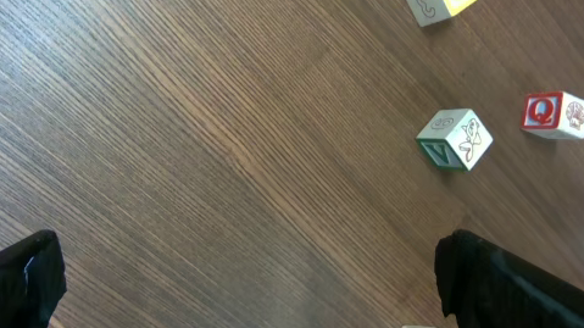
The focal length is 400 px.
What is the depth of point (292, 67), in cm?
25.7
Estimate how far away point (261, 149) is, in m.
0.25
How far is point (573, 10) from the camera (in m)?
0.35
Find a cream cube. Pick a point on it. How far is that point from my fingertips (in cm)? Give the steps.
Where the fingertips would meet: at (252, 252), depth ≈ 9.5 cm
Cream cube: at (455, 139), depth ≈ 25.8 cm
Ahead = object depth - fingertip depth = 25.8 - 9.5 = 16.3 cm
Right of the fingertips ≈ 13.1 cm
Down from the fingertips ≈ -1.6 cm
Distance = √(ahead² + right² + down²) = √(16.3² + 13.1² + (-1.6)²) = 21.0 cm
